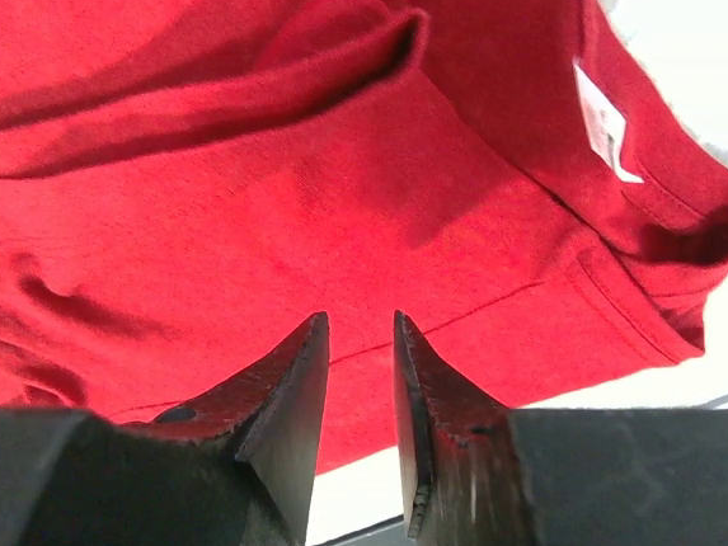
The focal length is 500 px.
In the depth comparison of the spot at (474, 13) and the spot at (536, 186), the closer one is the spot at (474, 13).
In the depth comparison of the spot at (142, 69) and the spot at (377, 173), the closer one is the spot at (142, 69).
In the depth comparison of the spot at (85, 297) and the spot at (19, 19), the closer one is the spot at (19, 19).
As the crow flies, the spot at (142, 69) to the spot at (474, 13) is 9 cm.
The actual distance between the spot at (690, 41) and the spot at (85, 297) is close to 21 cm.
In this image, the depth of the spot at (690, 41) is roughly 14 cm.
